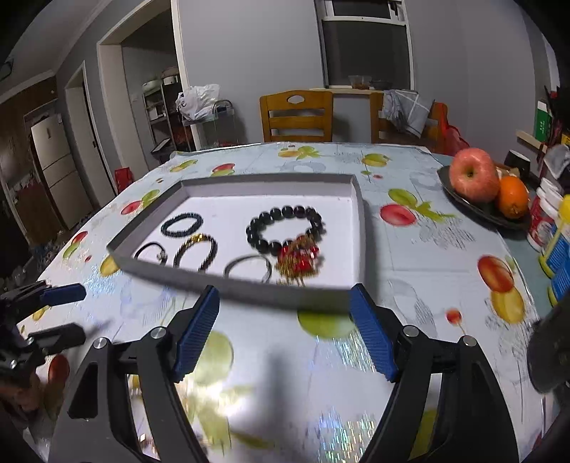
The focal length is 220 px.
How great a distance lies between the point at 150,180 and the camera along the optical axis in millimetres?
505

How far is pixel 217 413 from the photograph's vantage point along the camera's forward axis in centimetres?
10.7

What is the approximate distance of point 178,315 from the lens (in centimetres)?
8.7

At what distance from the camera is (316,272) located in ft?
0.661

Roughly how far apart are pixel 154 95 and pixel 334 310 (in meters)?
2.823

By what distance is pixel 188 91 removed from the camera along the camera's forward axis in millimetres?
1002

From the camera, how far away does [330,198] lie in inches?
12.00

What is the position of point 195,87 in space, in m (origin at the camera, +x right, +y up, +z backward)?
(-0.512, 0.859, -1.001)

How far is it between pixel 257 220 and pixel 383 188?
210 mm

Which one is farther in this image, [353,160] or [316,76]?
[316,76]

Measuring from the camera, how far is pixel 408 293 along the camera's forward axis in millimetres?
169

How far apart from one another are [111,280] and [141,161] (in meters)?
2.513

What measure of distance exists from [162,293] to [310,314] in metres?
0.152

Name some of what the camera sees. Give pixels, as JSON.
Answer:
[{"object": "black bead bracelet", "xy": [285, 230]}]

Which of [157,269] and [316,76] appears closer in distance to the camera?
[157,269]

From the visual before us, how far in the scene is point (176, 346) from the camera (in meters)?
0.068

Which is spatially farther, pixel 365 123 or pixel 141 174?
pixel 141 174

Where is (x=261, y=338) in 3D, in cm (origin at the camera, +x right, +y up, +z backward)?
(-1.6, -8.2, -15.6)
